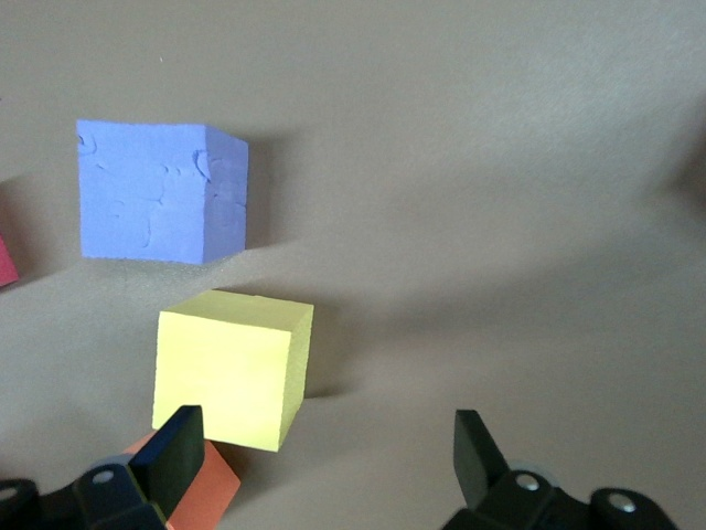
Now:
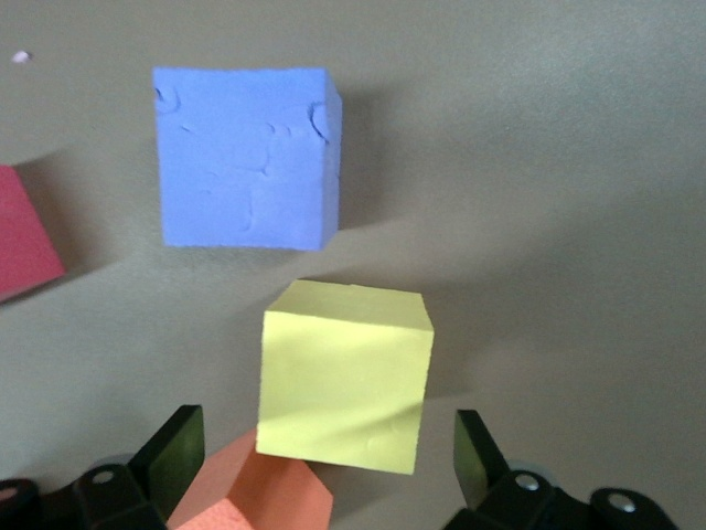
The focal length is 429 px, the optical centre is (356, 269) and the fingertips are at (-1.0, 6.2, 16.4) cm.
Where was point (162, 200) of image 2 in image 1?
[81, 221]
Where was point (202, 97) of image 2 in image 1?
[113, 143]
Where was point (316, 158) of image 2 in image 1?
[199, 192]
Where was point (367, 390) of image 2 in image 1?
[241, 378]
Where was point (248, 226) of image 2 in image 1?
[147, 244]
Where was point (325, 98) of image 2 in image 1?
[208, 147]
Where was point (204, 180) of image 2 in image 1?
[114, 207]
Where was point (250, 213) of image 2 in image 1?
[149, 233]
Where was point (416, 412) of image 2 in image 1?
[280, 398]
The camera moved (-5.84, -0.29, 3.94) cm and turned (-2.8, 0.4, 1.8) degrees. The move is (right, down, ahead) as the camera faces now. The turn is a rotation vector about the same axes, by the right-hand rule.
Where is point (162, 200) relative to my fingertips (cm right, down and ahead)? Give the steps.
Match in image 1: (81, 221)
Lens distortion: small
Without the rotation = (81, 221) rotated by (2.8, -0.4, -1.8) degrees = (73, 208)
Disparity in x = 73 − 162 = -89 px
Pixels from centre = 73 − 356 = -283 px
Depth = (focal length × move right − pixels from centre × move ahead) / disparity = (429 × (-5.84) − (-283) × 3.94) / (-89) = (-2505.36 − (-1115.02)) / (-89) = -1390.34 / (-89) = 15.6 cm
Right of the camera = (x − centre x) × depth / focal length = (162 − 356) × 15.6 / 429 = -7.1 cm
Down from the camera = (y − centre y) × depth / focal length = (200 − 269) × 15.6 / 429 = -2.5 cm
From the fingertips = (right, down, depth) − fingertips = (-7.1, -2.5, 15.6) − (-1.0, 6.2, 16.4) = (-6.1, -8.7, -0.8) cm
Would closing now pinch that exact spot? no
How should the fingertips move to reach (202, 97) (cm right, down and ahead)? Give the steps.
Match in image 1: (113, 143)
Lens distortion: small
Without the rotation = (113, 143) rotated by (2.8, -0.4, -1.8) degrees = (101, 127)
Disparity in x = 101 − 202 = -101 px
Pixels from centre = 101 − 356 = -255 px
Depth = (focal length × move right − pixels from centre × move ahead) / disparity = (429 × (-5.84) − (-255) × 3.94) / (-101) = (-2505.36 − (-1004.7)) / (-101) = -1500.66 / (-101) = 14.9 cm
Right of the camera = (x − centre x) × depth / focal length = (202 − 356) × 14.9 / 429 = -5.3 cm
Down from the camera = (y − centre y) × depth / focal length = (97 − 269) × 14.9 / 429 = -6.0 cm
From the fingertips = (right, down, depth) − fingertips = (-5.3, -6.0, 14.9) − (-1.0, 6.2, 16.4) = (-4.3, -12.2, -1.5) cm
Would closing now pinch that exact spot? no
